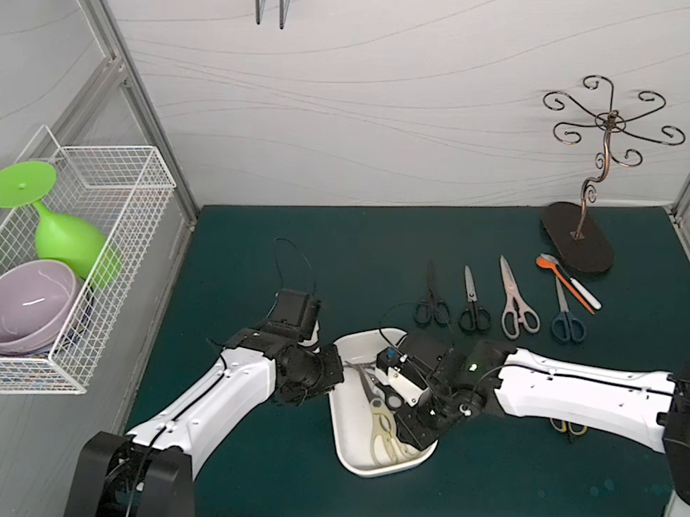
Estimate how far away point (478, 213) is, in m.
1.221
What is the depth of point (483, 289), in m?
1.092
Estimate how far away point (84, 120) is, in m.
0.823
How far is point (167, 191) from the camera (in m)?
0.801
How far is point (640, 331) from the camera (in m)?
1.029
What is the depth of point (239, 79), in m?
1.005
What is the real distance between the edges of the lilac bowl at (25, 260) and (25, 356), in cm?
12.3
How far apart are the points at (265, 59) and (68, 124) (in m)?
0.352
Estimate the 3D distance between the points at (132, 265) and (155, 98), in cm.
48.0
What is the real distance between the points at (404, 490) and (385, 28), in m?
0.800
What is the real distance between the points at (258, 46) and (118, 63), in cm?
25.1
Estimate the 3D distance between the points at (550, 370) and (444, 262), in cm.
60.2
